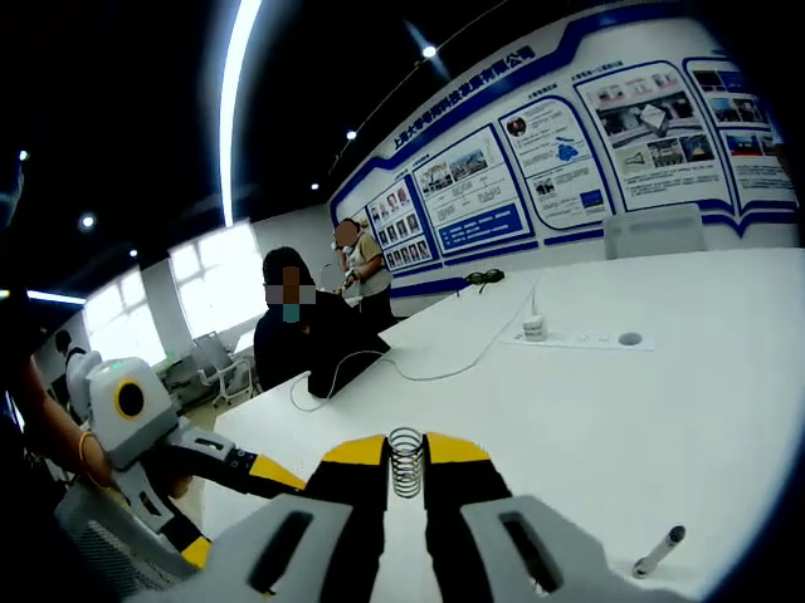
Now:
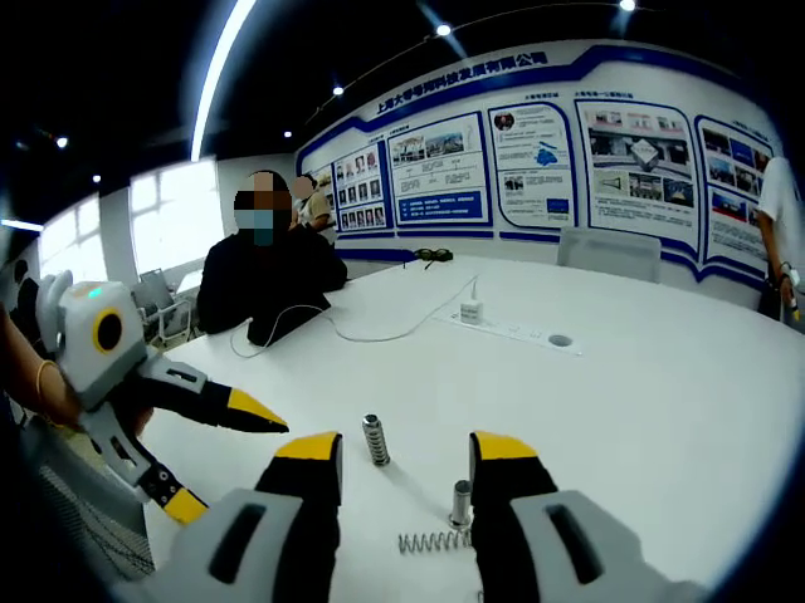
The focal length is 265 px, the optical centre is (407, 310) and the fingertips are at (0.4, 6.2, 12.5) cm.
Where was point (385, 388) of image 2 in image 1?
[462, 424]
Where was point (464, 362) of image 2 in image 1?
[538, 384]
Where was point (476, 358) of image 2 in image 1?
[549, 378]
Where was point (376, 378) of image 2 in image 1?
[448, 417]
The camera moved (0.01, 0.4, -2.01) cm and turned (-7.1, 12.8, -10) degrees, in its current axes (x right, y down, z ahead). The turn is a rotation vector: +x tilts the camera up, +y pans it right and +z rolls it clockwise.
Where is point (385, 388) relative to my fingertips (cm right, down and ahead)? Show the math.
Match in image 1: (462, 424)
Lens distortion: small
With the camera's turn undone = (462, 424) rotated by (7.1, -12.8, 10) degrees = (385, 388)
Disparity in x = 385 - 385 = 0 px, too small to triangulate
Depth ≈ 32.8 cm
Right of the camera ≈ -2.8 cm
Down from the camera ≈ 10.0 cm
Offset = (right, down, depth) - fingertips = (-2.8, 10.0, 32.8) - (0.4, 6.2, 12.5) = (-3.2, 3.8, 20.3) cm
If I closed now, would that point be between the fingertips? no
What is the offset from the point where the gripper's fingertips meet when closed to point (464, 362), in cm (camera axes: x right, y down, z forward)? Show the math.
Match in image 1: (538, 384)
Lens distortion: too large to triangulate
Depth ≈ 36.5 cm
Right of the camera ≈ 8.2 cm
Down from the camera ≈ 7.3 cm
Offset = (right, down, depth) - fingertips = (8.2, 7.3, 36.5) - (0.4, 6.2, 12.5) = (7.8, 1.1, 24.0) cm
If I closed now, would that point be between the fingertips? no
